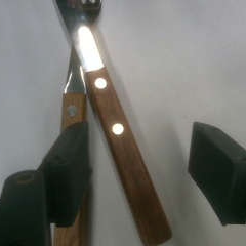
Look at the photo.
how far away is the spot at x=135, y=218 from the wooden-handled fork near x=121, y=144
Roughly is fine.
4cm

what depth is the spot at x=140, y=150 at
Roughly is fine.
13cm

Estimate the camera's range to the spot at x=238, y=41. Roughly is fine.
13cm

